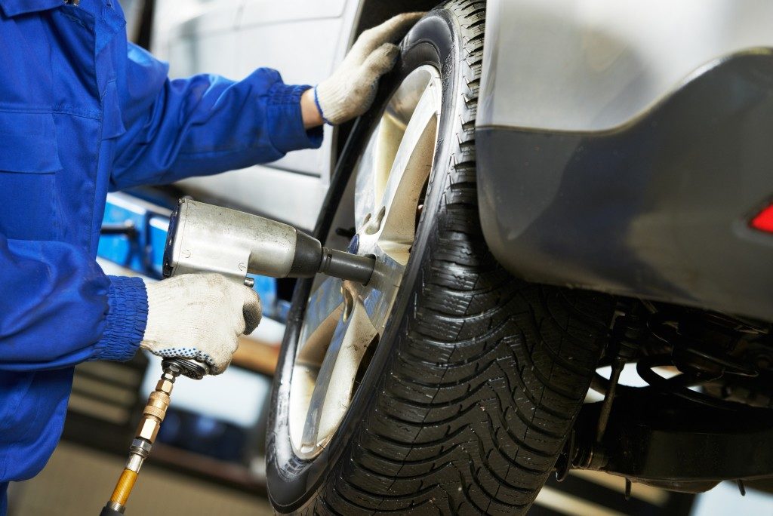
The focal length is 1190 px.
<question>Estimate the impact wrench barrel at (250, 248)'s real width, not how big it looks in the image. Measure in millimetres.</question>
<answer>71 millimetres</answer>
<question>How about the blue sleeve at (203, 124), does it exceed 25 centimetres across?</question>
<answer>no</answer>
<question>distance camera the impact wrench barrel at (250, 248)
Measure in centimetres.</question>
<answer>121.9 centimetres</answer>
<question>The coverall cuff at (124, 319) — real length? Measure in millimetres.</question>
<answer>84 millimetres</answer>
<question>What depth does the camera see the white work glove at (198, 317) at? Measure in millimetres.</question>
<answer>1203 millimetres</answer>
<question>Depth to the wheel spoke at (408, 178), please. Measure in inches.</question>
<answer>47.8 inches</answer>
